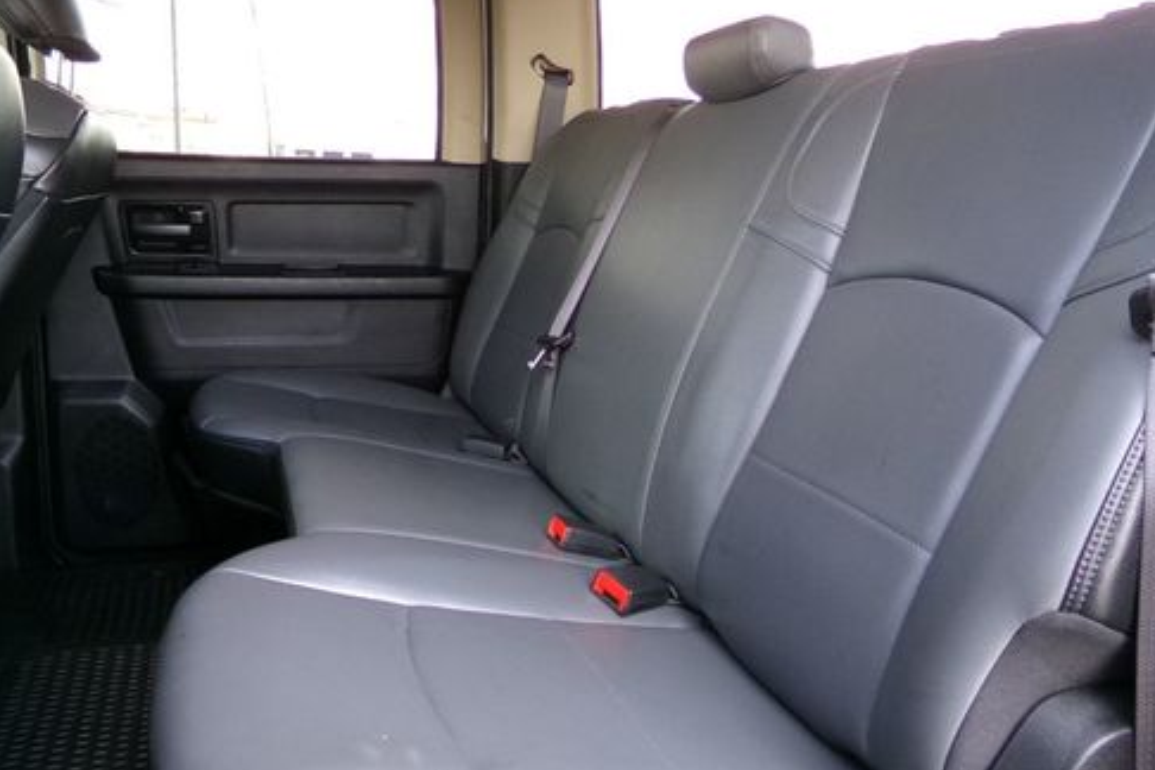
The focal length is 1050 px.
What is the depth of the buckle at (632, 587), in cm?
94.5
